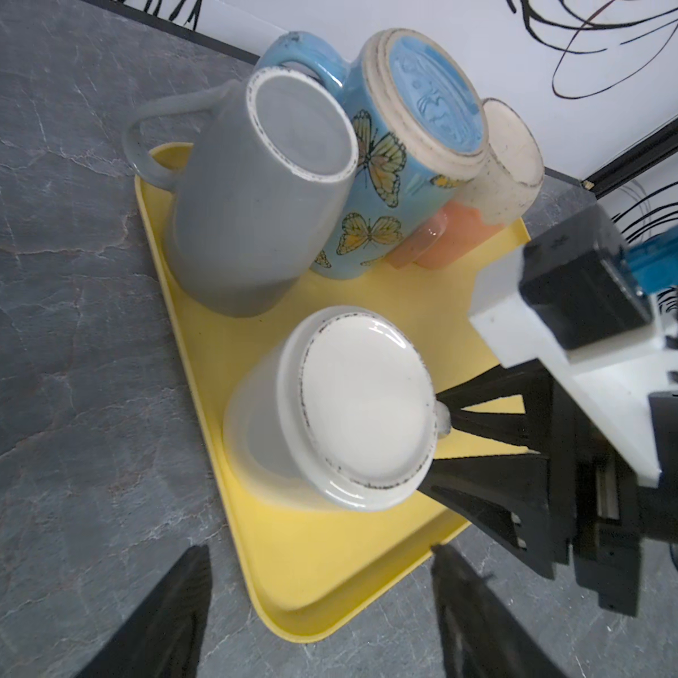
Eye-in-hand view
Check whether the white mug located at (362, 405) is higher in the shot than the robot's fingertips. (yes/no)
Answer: Yes.
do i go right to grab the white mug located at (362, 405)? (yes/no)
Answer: Yes.
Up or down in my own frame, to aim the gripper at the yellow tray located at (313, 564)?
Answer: Down.
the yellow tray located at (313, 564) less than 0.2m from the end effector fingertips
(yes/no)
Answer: Yes.
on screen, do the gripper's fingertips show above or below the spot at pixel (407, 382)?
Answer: Below.
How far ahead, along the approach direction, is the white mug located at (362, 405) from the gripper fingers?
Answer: About 2.3in.
